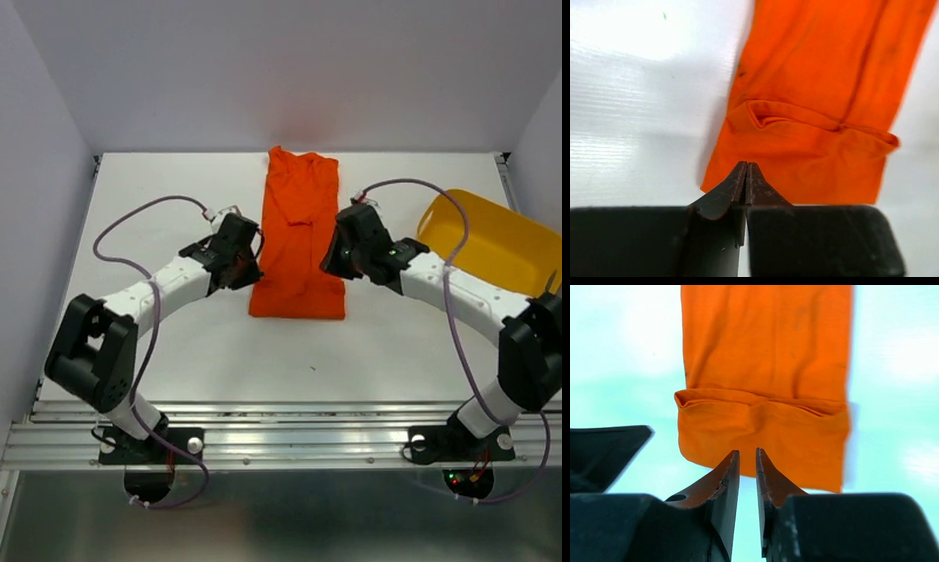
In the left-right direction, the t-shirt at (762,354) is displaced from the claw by 13 mm right.
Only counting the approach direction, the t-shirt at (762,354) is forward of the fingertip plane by 130 mm.
